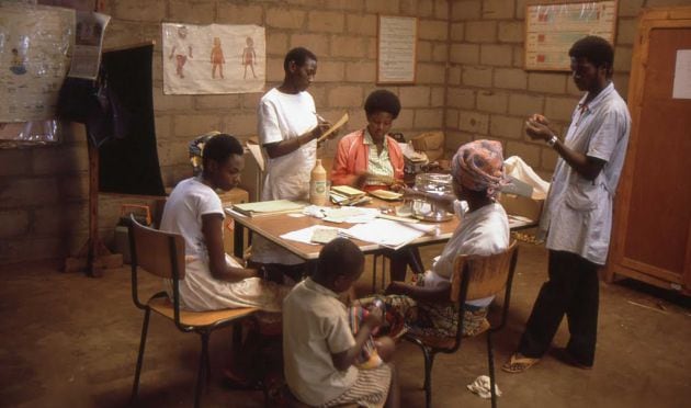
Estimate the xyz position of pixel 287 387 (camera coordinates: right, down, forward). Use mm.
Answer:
(-195, 621, 2285)

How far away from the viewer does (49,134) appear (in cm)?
476

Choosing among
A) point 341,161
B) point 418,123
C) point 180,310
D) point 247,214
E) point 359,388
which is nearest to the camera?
point 359,388

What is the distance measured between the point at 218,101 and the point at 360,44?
150 centimetres

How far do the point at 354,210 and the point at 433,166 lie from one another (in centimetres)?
159

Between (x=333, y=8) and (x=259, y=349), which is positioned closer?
(x=259, y=349)

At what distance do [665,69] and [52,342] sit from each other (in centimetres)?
407

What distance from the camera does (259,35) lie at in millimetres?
5527

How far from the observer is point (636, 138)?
15.1 ft

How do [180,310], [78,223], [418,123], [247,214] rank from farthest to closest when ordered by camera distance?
[418,123] → [78,223] → [247,214] → [180,310]

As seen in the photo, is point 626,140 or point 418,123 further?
point 418,123

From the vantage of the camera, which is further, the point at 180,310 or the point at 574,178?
the point at 574,178

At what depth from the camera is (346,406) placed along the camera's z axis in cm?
218

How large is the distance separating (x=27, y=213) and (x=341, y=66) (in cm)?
287

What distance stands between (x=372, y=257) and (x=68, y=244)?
2320 mm

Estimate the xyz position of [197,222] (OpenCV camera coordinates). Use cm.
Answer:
(-58, 7, 264)

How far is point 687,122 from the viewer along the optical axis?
4.34 meters

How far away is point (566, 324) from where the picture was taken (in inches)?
160

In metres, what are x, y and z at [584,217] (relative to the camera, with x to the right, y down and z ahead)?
(1.16, 0.07, 3.30)

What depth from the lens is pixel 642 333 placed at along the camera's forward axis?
4004mm

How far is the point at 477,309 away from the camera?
8.84 feet

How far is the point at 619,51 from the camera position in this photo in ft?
16.9

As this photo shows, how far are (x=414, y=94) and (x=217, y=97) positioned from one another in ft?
6.93
